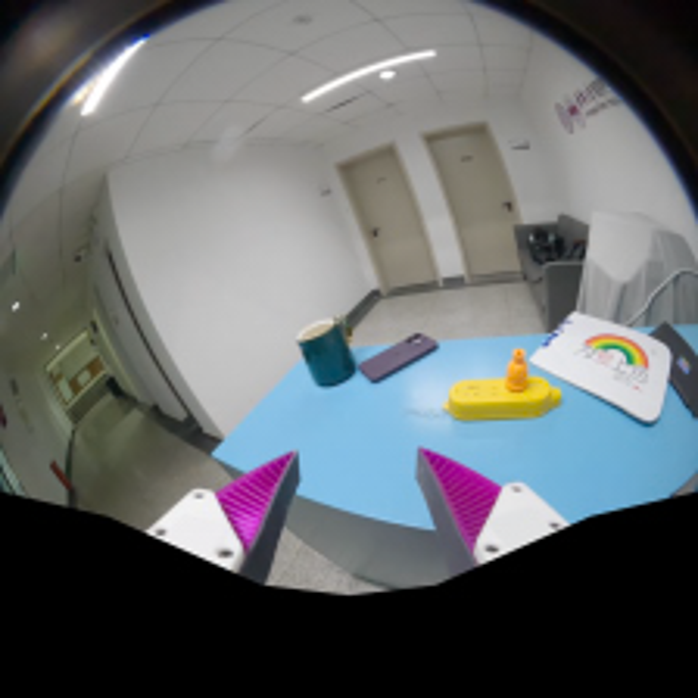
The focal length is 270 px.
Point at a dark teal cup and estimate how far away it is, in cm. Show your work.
Location: (325, 353)
Endpoints: (318, 321), (335, 385)
Size in pixels = √((335 − 318)² + (385 − 321)²) = 66 px
True size ≈ 13.4 cm
Distance = focal length × true size / size in pixels = 270 × 13.4 / 66 = 54.8 cm
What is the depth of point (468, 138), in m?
2.312
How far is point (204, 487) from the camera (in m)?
1.520
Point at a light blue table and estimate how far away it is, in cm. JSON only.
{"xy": [375, 431], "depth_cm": 40.3}
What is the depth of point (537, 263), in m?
2.005
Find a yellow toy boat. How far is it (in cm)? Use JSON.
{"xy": [500, 394], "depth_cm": 32.9}
